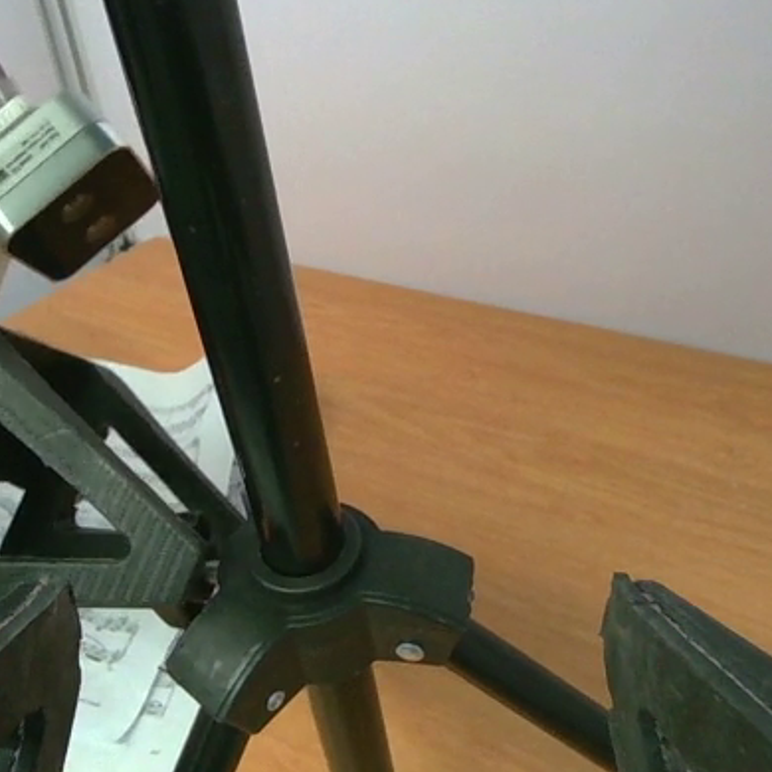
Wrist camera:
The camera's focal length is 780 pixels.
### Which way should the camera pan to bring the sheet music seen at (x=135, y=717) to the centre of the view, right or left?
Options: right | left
left

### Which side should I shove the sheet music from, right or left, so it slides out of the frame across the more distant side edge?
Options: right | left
left

